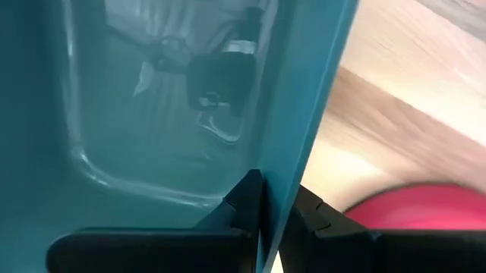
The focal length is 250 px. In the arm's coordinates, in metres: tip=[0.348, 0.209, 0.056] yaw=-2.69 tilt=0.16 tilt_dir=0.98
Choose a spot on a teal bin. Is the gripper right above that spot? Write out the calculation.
Teal bin: pixel (164, 92)
Spot straight below the gripper: (267, 181)
Offset right in the image ≈ -0.063 m
Offset up in the image ≈ 0.029 m
Image right, in the arm's axes = (cos(yaw), sin(yaw)) = (cos(-2.69), sin(-2.69)) = (-0.900, -0.436)
Image up, in the arm's axes = (-sin(yaw), cos(yaw)) = (0.436, -0.900)
Move = offset right × image right + offset up × image up = -0.063 × (-0.900, -0.436) + 0.029 × (0.436, -0.900) = (0.069, 0.001) m
New position = tip + move = (0.348, 0.209) + (0.069, 0.001) = (0.417, 0.210) m
Distance to move = √(0.069² + 0.001²) = 0.069 m
Lined up (within 0.02 m)? 0.069 ≥ 0.02, so no
